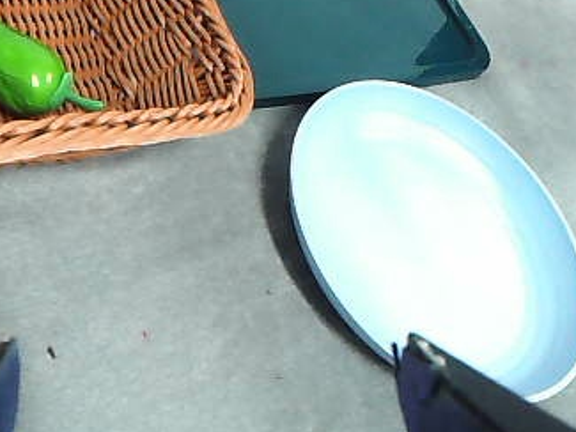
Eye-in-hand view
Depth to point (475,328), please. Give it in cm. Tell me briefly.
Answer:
About 45.6 cm.
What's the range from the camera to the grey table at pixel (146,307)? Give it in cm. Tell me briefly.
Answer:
35.5 cm or so.
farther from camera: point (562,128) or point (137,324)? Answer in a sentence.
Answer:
It would be point (562,128).
